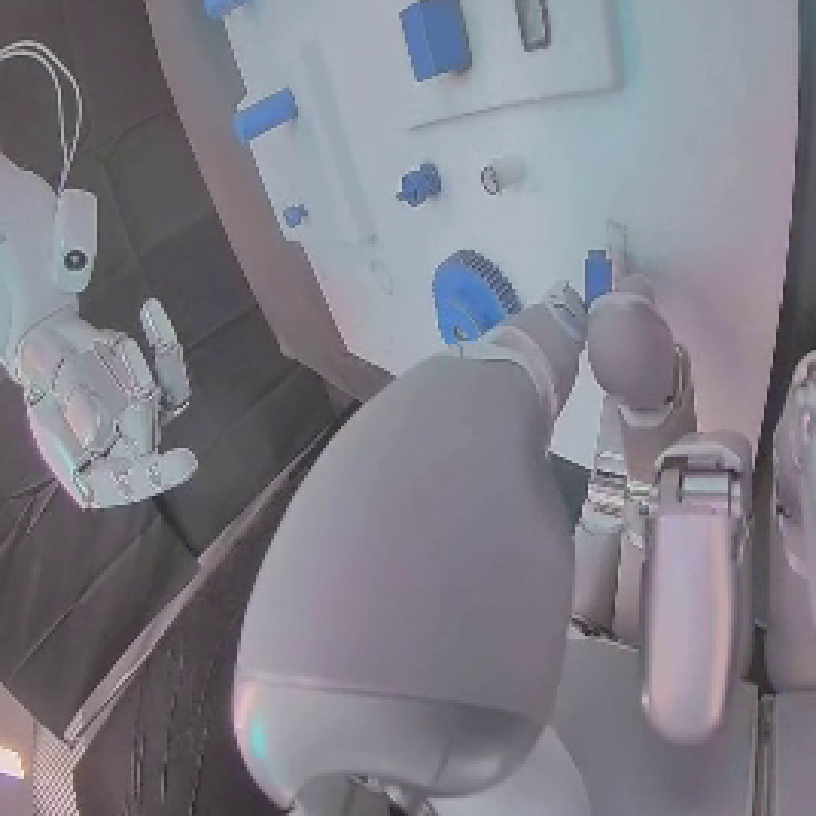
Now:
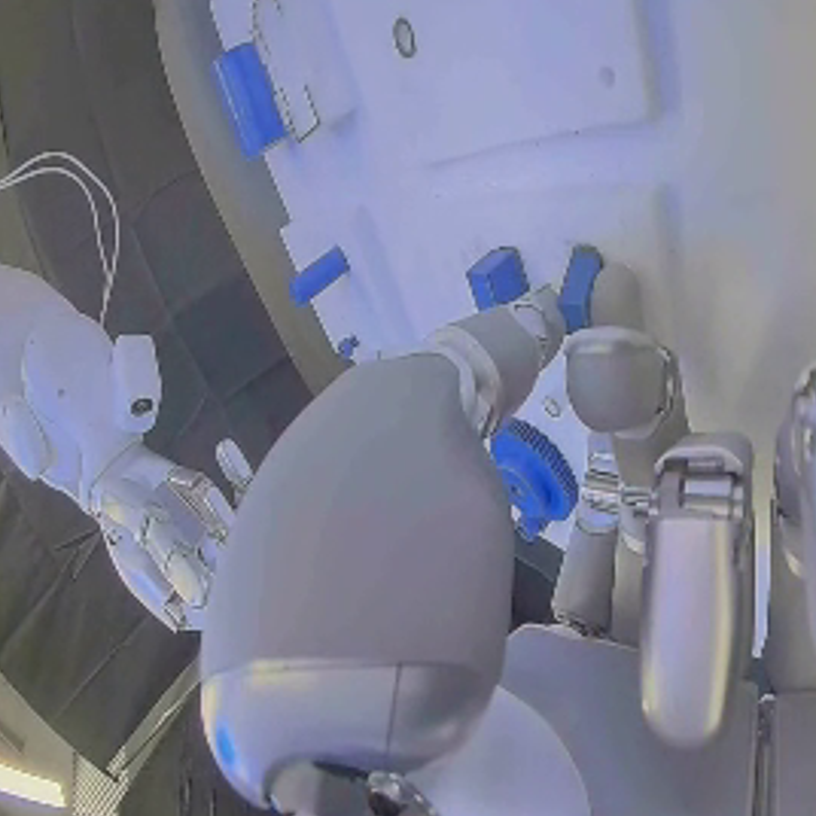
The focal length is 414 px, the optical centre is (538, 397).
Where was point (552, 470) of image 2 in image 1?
[494, 297]
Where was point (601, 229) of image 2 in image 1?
out of view
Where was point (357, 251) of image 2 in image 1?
[307, 89]
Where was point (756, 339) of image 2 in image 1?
[708, 27]
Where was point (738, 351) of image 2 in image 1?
[689, 50]
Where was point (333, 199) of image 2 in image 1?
[287, 45]
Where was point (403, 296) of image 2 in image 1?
[348, 132]
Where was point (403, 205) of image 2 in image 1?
[351, 15]
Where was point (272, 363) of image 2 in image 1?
[238, 314]
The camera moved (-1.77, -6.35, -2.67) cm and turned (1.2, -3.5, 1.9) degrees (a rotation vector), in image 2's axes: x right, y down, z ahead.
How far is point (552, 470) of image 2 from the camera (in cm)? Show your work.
In image 1: (494, 297)
Lens distortion: too large to triangulate
Depth by eye ≈ 21.7 cm
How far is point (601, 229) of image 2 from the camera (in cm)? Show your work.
In image 1: out of view, so can't triangulate
Depth by eye ≈ 12.1 cm
